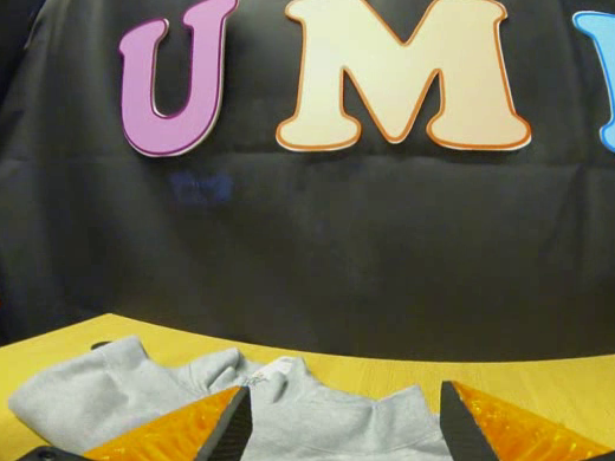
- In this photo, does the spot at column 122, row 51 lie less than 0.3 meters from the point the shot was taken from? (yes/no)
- No.
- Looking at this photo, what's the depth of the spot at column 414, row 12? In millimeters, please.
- Its depth is about 482 millimeters.
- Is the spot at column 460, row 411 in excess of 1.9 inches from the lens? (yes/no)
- Yes.
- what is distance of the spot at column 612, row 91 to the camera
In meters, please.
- Roughly 0.402 meters from the viewpoint.
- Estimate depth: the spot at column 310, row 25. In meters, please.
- The camera is 0.525 meters from the spot at column 310, row 25.
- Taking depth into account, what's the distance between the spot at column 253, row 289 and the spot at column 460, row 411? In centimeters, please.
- 50.6 centimeters or so.
